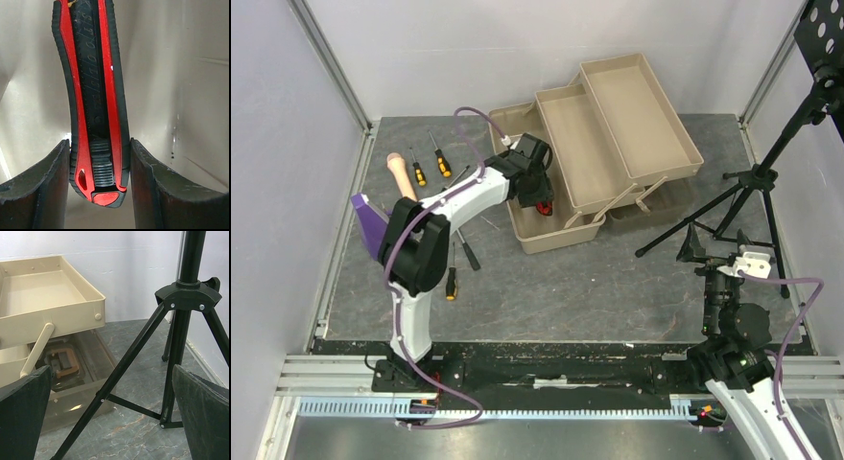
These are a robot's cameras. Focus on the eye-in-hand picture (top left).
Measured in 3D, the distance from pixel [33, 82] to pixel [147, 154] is 11.2 cm.
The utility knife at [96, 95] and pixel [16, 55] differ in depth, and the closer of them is the utility knife at [96, 95].
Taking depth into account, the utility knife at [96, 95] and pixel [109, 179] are 5.3 cm apart.
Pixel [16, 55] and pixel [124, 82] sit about 9.2 cm from each other.
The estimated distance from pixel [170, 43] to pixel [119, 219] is 17.7 cm.
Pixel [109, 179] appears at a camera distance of 13.8 cm.
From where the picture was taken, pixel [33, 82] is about 17.8 cm away.
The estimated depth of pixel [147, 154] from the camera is 11.5 cm.
